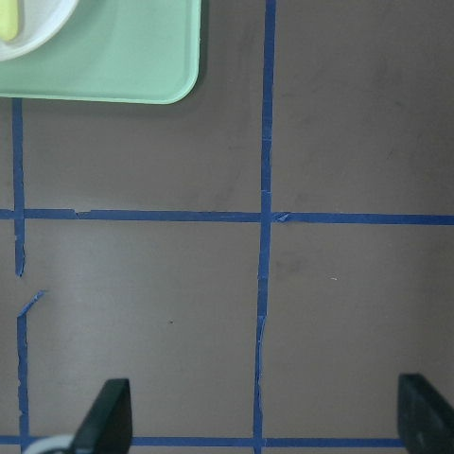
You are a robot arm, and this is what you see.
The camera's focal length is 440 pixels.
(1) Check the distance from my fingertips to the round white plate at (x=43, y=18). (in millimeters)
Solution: Roughly 403mm.
